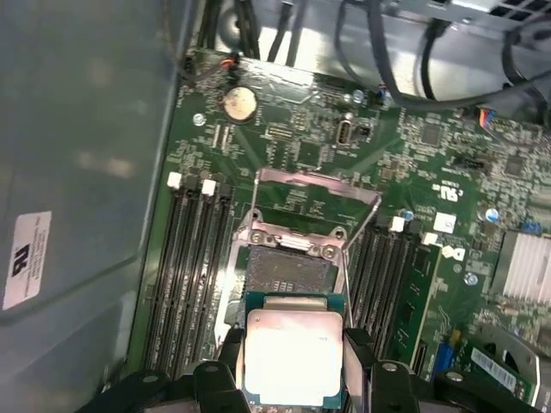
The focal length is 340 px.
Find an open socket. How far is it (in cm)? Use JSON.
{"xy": [288, 268], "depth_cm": 21.9}
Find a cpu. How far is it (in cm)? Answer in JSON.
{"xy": [293, 353], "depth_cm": 15.0}
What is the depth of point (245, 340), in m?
0.15
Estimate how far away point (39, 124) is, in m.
0.10
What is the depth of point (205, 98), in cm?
21.5
